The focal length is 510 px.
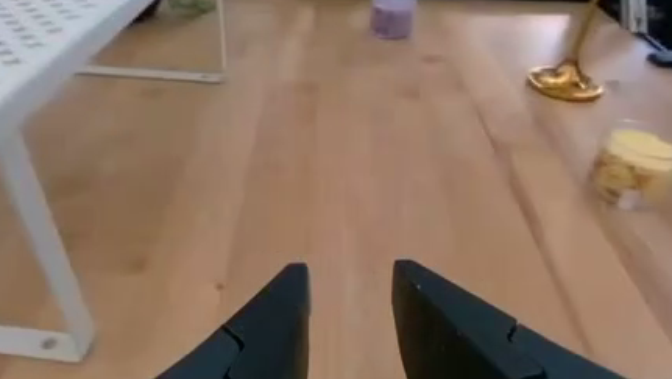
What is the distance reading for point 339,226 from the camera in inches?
12.70

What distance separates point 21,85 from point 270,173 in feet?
0.684

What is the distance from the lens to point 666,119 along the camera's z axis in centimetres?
46.4

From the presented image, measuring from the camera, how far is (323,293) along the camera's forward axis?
27.8 cm

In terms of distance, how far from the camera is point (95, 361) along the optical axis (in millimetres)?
235

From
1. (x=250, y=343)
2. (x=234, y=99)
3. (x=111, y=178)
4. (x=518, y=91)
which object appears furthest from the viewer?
(x=518, y=91)

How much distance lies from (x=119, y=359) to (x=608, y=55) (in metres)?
0.578

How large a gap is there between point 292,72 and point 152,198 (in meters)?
0.223

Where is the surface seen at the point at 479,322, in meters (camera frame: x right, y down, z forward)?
(0.021, 0.020, 0.077)

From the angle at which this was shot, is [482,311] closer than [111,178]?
Yes

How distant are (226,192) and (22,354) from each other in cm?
15.6

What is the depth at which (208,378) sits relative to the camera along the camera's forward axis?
5.9cm

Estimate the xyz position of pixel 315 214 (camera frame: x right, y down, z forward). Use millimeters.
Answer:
(-14, 16, 331)

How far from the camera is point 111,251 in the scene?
0.958ft

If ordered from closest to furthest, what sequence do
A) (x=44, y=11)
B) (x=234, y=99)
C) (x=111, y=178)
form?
(x=44, y=11), (x=111, y=178), (x=234, y=99)

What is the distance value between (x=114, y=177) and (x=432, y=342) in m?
0.320

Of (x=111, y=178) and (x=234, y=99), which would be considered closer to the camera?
(x=111, y=178)

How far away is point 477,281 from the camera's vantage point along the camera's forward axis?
0.295 metres

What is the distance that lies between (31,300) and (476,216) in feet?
0.892

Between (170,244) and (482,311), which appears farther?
(170,244)

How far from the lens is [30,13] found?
0.220 m

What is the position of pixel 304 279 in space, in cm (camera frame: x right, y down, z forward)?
(-0.6, 1.7, 9.6)

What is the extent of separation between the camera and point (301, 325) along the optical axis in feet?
0.269
